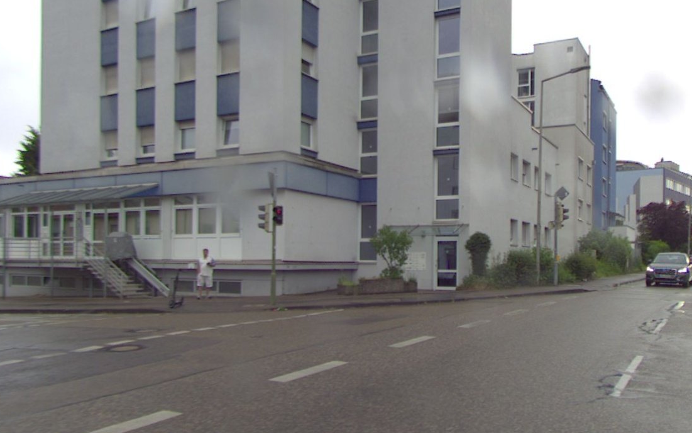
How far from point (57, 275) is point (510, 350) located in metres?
26.2

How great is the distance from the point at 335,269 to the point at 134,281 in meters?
8.22

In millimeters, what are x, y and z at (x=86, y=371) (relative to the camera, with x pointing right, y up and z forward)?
(-3229, -1876, 7925)

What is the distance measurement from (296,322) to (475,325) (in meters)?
3.74

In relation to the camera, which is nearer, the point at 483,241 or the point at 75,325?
the point at 75,325

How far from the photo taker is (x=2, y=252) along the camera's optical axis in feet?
92.8

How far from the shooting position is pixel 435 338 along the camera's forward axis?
1032 centimetres

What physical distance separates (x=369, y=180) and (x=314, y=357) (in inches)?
753

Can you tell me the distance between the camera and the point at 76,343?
10.7m

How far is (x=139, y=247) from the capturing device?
27.0 meters

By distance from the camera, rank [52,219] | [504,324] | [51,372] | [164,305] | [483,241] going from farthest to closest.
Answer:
[52,219]
[483,241]
[164,305]
[504,324]
[51,372]

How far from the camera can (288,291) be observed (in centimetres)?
2324

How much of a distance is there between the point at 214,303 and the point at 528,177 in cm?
2114

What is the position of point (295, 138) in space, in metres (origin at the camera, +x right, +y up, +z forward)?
(-1.86, 2.78, 23.61)

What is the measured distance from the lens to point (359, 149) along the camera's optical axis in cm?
2766

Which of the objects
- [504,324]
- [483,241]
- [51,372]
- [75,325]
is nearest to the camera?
[51,372]

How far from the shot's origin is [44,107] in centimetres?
3037

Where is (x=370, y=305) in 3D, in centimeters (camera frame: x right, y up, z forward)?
(74, -253, 1820)

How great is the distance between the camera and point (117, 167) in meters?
27.4

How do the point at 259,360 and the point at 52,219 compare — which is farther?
the point at 52,219

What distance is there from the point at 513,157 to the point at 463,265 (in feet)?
33.5

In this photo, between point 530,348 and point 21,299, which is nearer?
point 530,348

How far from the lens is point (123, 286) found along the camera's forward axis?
80.8 feet
